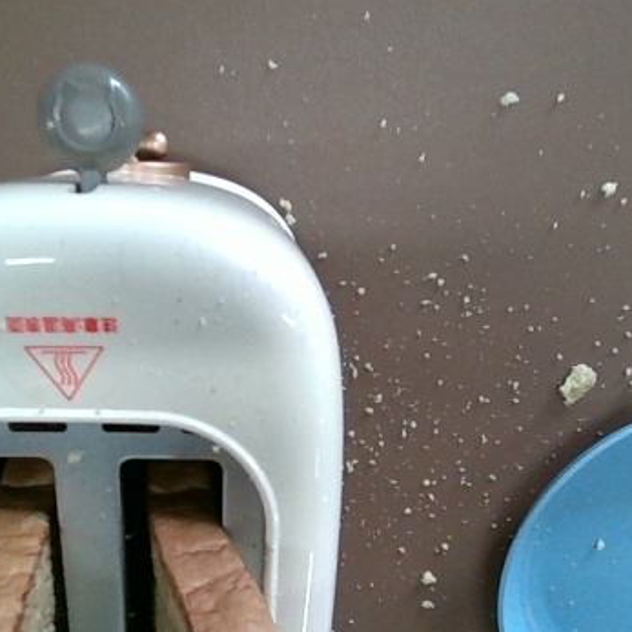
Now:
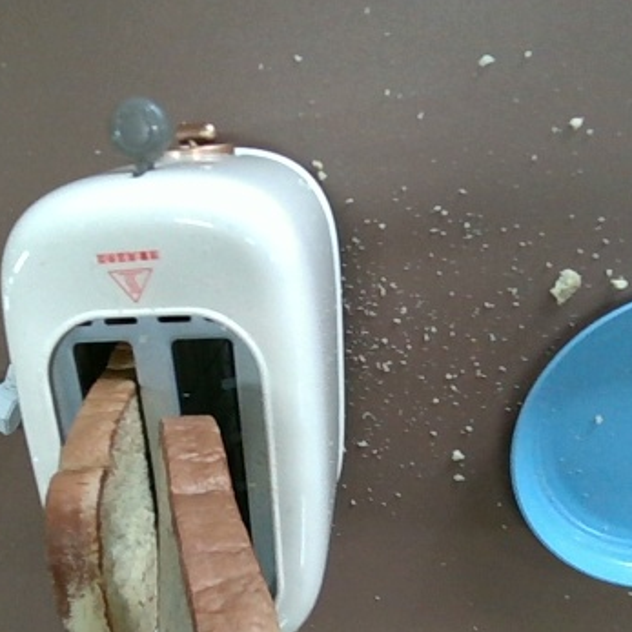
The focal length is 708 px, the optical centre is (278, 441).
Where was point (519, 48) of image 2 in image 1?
[551, 89]
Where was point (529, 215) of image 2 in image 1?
[542, 295]
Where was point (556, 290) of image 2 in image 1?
[566, 388]
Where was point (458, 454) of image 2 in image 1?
[428, 576]
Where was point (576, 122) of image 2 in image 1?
[608, 188]
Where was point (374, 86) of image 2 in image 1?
[367, 113]
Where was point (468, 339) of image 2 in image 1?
[455, 439]
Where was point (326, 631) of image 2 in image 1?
out of view
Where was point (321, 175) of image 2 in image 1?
[290, 219]
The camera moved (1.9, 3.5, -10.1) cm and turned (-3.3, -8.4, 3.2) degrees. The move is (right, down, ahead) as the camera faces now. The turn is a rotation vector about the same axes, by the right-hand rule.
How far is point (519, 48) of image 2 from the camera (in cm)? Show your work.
In image 1: (551, 89)
Lens distortion: small
Without the rotation = (551, 89) rotated by (3.3, 8.4, -3.2) degrees = (666, -11)
Disparity in x = 666 − 519 = 147 px
Pixels from centre = 666 − 278 = 388 px
Depth = (focal length × move right − pixels from centre × move ahead) ÷ disparity = (708 × 1.9 − 388 × (-10.1)) ÷ 147 = (1345.2 − (-3918.8)) ÷ 147 = 5264 ÷ 147 = 35.8 cm
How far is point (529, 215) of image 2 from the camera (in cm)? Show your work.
In image 1: (542, 295)
Lens distortion: small
Without the rotation = (542, 295) rotated by (3.3, 8.4, -3.2) degrees = (662, 221)
Disparity in x = 662 − 529 = 133 px
Pixels from centre = 662 − 278 = 384 px
Depth = (focal length × move right − pixels from centre × move ahead) ÷ disparity = (708 × 1.9 − 384 × (-10.1)) ÷ 133 = (1345.2 − (-3878.4)) ÷ 133 = 5223.6 ÷ 133 = 39.3 cm
